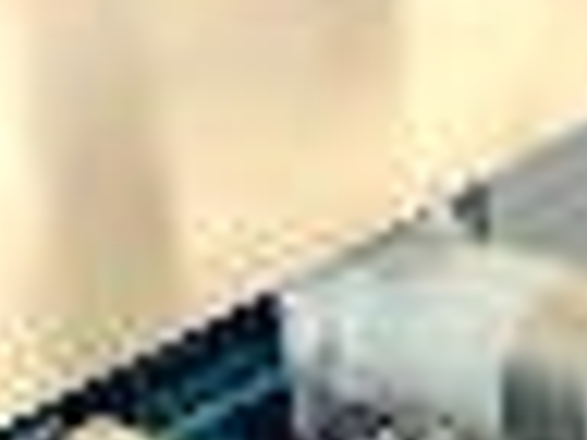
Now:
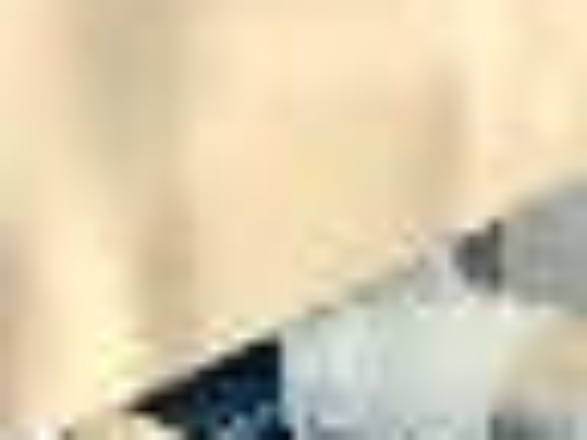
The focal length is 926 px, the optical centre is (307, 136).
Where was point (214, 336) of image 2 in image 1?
[213, 300]
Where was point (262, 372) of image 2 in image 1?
[263, 335]
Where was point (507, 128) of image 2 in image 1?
[501, 98]
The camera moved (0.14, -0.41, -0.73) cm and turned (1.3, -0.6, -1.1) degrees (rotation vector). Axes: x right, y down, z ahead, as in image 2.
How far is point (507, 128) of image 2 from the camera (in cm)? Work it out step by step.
In image 1: (501, 98)
Lens distortion: small
With the camera's turn undone = (501, 98) rotated by (-1.3, 0.6, 1.1) degrees = (512, 123)
Disparity in x = 512 - 507 = 5 px, too small to triangulate
Depth ≈ 50.2 cm
